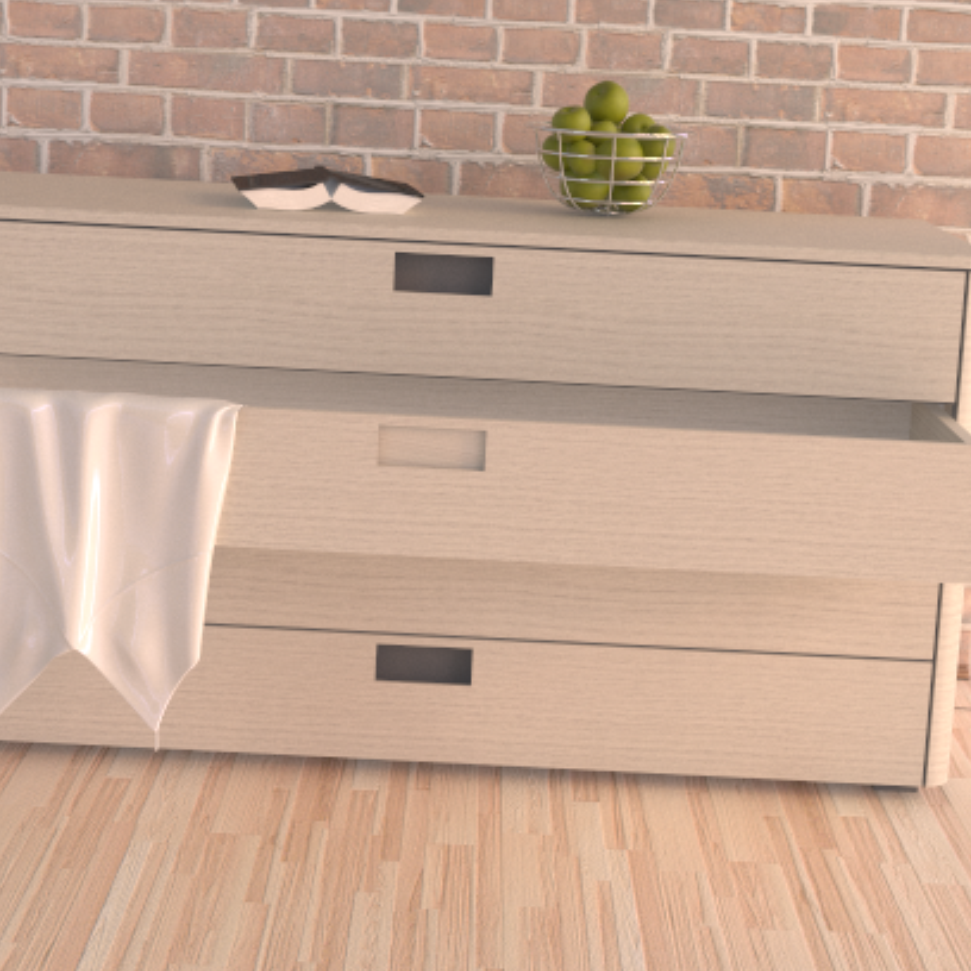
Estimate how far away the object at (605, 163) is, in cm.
247.9
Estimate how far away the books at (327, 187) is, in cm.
242.0
